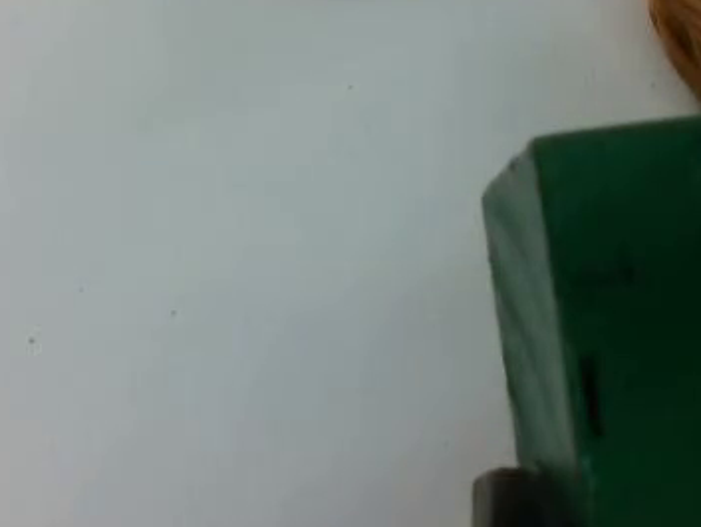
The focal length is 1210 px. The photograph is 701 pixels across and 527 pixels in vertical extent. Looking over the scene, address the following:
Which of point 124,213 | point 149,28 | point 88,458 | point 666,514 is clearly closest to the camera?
point 666,514

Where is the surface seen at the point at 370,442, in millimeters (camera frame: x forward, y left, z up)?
(333, -5, -49)

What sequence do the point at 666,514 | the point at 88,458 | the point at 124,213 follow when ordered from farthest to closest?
1. the point at 124,213
2. the point at 88,458
3. the point at 666,514

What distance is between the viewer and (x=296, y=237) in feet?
1.161

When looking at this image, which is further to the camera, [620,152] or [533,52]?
[533,52]

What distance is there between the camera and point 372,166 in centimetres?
36.5

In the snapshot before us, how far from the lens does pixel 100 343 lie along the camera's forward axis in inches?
13.29

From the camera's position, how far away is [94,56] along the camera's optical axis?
1.217ft

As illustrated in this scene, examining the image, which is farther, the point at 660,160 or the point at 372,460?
the point at 372,460

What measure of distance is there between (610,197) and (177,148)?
0.280m

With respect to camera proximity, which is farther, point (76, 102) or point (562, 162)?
point (76, 102)

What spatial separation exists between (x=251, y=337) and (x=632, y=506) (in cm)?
25.6

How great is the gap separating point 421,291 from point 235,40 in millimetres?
100

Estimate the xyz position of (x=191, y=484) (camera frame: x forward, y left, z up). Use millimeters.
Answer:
(325, 42, -59)

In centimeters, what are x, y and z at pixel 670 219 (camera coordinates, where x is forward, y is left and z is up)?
(9.2, -2.4, 0.3)

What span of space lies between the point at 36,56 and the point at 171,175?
58mm

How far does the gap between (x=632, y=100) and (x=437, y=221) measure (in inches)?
3.02

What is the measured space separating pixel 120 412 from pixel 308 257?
0.069 metres

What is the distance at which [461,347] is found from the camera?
34.5 cm

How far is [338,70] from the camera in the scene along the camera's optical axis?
37.6cm

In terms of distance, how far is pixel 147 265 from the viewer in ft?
1.138

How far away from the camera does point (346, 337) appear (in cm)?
34.4

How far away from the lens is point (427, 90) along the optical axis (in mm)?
376
